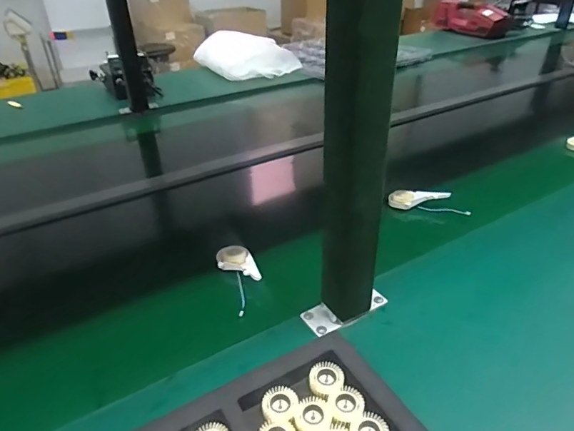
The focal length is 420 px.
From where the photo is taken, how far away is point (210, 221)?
138.2 centimetres

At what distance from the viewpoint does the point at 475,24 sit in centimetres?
177.6

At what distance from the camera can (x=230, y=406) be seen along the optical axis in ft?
1.161

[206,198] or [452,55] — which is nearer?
[206,198]

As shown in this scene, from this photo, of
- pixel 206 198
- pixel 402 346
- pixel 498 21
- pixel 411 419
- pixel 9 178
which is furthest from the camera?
pixel 498 21

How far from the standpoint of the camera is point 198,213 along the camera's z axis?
136.3 centimetres

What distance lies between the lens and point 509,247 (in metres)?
0.551

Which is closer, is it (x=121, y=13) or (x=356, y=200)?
(x=356, y=200)

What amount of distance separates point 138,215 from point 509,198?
1147mm

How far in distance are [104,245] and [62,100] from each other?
603mm

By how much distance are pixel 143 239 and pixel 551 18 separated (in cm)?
193.6

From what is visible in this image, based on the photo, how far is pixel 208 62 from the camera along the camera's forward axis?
1466 millimetres

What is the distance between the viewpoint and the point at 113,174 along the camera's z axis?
138.6 centimetres

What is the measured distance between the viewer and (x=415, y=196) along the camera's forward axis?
678 millimetres

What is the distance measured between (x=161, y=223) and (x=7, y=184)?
487 millimetres

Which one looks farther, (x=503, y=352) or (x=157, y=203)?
(x=157, y=203)

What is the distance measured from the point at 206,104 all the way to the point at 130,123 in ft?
0.788

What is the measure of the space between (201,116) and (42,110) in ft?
2.185

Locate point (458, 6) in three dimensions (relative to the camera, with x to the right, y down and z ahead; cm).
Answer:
(74.4, -90.8, 181.1)

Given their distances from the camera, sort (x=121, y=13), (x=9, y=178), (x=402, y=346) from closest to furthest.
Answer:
(x=402, y=346)
(x=121, y=13)
(x=9, y=178)

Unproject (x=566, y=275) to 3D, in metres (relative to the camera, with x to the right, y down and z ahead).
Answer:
(0.345, 0.074, 0.515)

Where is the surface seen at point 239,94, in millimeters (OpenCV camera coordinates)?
(-154, -393, 1358)

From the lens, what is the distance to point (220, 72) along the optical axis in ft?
4.441
